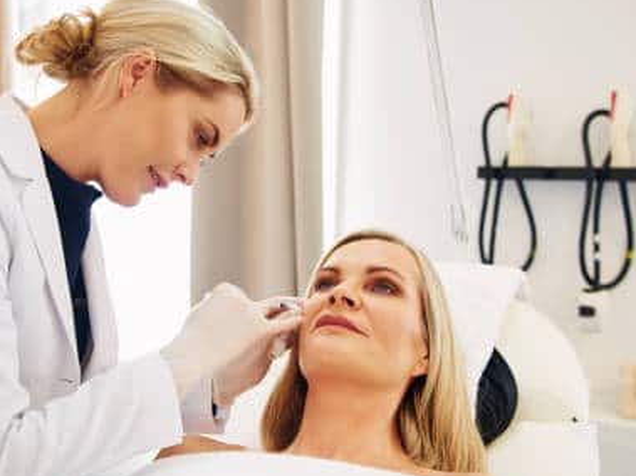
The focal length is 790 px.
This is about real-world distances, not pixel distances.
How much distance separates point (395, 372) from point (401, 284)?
16 centimetres

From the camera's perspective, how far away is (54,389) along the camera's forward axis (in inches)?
40.1

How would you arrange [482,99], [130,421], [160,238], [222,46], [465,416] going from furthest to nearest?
[160,238], [482,99], [465,416], [222,46], [130,421]

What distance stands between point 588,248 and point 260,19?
3.68 feet

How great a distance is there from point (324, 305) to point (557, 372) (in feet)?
1.70

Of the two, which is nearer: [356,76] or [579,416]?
[579,416]

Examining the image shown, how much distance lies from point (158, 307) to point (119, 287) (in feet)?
0.59

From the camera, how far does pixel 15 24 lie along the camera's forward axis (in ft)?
8.82

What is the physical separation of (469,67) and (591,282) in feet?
2.22

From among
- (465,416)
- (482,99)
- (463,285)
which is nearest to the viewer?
(465,416)

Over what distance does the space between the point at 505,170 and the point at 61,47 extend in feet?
4.44

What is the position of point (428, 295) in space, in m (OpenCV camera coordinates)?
(0.19, 0.10, 1.39)

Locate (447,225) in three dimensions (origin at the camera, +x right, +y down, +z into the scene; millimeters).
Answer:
(369, -36, 2260)

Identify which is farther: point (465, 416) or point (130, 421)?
point (465, 416)

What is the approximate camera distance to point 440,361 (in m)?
1.35

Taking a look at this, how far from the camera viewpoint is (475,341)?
4.91 ft

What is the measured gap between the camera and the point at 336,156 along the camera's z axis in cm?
240

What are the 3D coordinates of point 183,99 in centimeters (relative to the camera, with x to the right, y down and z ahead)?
(-17, -18, 100)

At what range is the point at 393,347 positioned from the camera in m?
1.31

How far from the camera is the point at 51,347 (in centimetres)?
100

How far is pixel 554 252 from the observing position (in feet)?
6.98

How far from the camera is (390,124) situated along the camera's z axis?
7.65 ft

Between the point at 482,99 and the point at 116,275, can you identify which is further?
the point at 116,275
